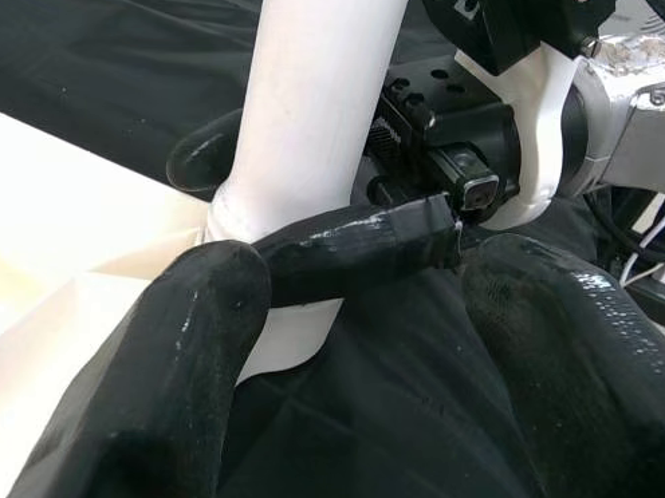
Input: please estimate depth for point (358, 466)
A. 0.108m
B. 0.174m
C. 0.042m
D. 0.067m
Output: B
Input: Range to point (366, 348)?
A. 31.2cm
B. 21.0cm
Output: B
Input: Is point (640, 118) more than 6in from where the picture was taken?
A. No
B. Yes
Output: B
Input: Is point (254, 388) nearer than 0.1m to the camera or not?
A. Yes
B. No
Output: B
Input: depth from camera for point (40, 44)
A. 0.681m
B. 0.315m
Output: B
